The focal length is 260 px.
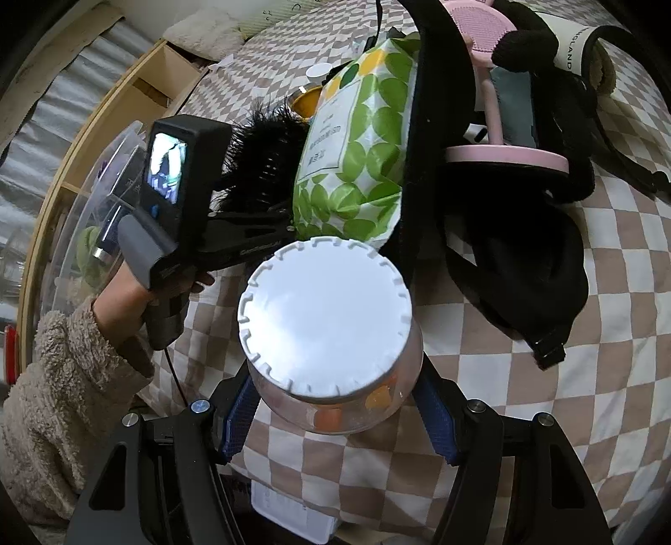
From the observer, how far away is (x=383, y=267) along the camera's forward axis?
2.95 inches

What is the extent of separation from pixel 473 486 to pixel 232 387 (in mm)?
89

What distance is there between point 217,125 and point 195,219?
0.210 ft

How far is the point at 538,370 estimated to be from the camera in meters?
0.135

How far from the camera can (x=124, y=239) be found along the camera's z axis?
151mm

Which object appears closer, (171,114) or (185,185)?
(185,185)

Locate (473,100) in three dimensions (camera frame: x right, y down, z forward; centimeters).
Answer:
(9.6, -13.3, 12.9)

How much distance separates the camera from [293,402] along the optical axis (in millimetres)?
85

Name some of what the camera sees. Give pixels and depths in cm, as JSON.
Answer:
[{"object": "green-dotted plastic pack", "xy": [356, 138], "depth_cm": 13.4}]

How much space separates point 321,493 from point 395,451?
0.289 ft

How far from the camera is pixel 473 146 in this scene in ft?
0.377

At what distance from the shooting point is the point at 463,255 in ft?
0.604

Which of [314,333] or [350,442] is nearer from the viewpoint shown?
[314,333]

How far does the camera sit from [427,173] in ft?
0.378

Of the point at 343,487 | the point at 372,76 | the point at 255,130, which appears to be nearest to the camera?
the point at 372,76

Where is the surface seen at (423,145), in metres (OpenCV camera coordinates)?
(0.041, -0.069, 0.107)

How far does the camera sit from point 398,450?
0.166 meters

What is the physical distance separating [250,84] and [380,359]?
2.342ft
